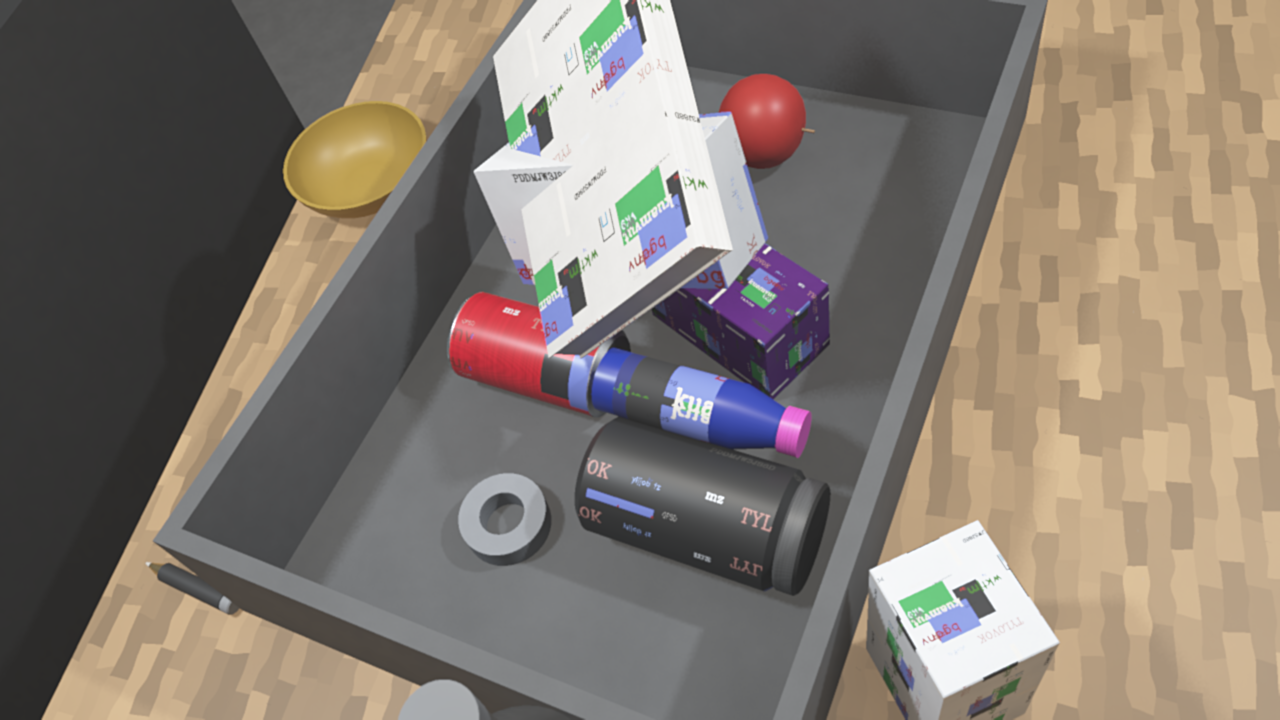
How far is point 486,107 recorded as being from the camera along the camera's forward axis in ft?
2.799

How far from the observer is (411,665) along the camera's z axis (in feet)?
2.113

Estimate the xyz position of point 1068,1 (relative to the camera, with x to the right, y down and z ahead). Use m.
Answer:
(0.381, -0.319, 0.957)

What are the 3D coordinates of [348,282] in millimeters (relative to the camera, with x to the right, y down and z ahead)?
(-203, -54, 747)

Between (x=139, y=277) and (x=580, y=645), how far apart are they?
2.233 ft

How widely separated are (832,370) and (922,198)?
177 mm

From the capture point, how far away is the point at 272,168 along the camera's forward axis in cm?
130.9

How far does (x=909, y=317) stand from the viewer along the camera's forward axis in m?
0.797

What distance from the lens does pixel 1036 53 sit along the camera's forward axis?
0.823 meters

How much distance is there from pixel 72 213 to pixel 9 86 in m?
0.128

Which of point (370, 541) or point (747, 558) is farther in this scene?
point (370, 541)

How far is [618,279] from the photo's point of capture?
649 millimetres

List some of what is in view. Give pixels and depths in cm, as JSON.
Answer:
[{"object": "bowl", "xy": [353, 158], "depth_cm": 98.4}, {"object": "jar", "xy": [702, 505], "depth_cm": 65.5}]

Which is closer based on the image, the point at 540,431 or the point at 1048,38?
the point at 540,431

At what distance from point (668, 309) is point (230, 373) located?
1.197 feet

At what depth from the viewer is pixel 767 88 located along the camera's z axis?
84.6cm

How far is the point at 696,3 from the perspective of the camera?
91.8 cm

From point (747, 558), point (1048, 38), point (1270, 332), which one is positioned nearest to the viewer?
point (747, 558)
